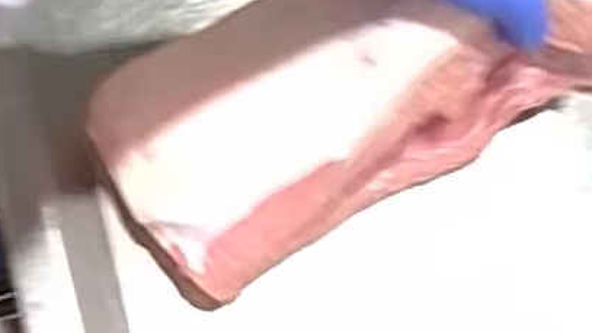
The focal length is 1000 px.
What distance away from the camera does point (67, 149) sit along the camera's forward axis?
54.8 cm

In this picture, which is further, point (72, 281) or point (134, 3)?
point (134, 3)

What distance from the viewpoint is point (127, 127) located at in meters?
0.522

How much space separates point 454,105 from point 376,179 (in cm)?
5.8

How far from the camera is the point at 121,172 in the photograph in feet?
1.688

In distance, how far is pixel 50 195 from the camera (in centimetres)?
54.0

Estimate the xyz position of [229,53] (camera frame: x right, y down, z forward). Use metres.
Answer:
(-0.034, -0.059, 0.514)

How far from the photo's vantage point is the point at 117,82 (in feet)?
1.768

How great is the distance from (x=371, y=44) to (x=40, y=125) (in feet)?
0.622

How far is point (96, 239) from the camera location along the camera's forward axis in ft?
1.762

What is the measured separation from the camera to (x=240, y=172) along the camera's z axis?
0.498 metres

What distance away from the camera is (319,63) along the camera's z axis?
0.496 m

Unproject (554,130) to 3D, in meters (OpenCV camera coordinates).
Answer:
(0.147, -0.021, 0.560)

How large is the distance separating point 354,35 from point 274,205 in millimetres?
94

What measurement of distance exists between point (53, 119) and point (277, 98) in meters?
0.134

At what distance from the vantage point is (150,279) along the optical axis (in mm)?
542

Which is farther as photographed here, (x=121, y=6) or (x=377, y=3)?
(x=121, y=6)

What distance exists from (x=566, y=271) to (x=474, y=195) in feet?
0.211

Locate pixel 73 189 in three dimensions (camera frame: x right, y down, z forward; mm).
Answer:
(-120, 12, 544)

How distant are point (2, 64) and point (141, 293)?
14.6 cm
